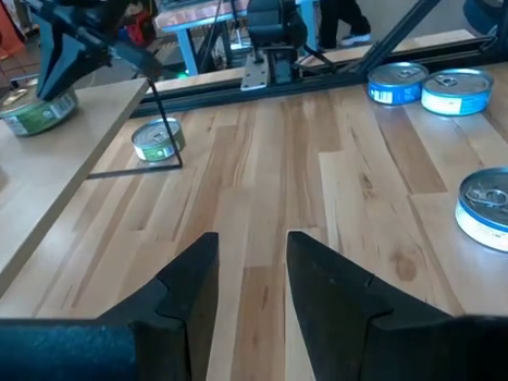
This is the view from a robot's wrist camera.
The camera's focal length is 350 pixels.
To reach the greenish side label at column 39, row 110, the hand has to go left.
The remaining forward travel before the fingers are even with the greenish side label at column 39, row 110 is 28.4 cm.
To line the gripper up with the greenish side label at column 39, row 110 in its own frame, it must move 0.5 cm up.
